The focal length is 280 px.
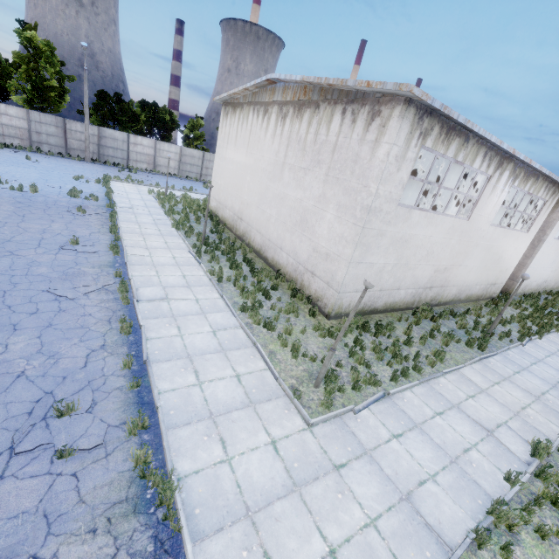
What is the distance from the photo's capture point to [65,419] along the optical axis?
212 inches

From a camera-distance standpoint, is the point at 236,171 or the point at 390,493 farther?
the point at 236,171

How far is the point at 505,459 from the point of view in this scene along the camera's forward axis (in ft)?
23.3

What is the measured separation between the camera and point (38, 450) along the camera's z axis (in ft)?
15.8

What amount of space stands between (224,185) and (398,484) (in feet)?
63.5

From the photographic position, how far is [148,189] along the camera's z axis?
83.7 feet

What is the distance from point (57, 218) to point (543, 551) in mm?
20301

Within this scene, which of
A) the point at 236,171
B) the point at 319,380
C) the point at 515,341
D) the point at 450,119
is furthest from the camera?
the point at 236,171

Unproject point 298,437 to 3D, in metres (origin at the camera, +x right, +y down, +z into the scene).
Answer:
(0.42, 3.53, 6.26)

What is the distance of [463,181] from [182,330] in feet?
77.8

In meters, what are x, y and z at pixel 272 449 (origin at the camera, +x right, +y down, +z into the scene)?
(-0.14, 3.56, 5.85)

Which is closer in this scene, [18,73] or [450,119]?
[450,119]

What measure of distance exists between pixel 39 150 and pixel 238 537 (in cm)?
3749

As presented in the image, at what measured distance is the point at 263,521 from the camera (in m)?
4.67

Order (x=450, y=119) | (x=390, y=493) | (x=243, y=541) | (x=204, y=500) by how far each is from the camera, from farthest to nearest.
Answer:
(x=450, y=119)
(x=390, y=493)
(x=204, y=500)
(x=243, y=541)

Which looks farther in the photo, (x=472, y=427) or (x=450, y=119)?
(x=450, y=119)

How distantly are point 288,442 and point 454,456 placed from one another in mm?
4208

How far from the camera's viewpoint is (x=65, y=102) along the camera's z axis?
3147 cm

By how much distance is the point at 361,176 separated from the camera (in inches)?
390

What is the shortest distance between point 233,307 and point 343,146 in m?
7.40

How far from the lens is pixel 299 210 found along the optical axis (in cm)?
1296

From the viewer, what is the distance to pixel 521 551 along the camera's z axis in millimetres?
5223

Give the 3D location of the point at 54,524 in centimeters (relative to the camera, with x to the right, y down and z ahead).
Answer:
(-324, 353, 402)
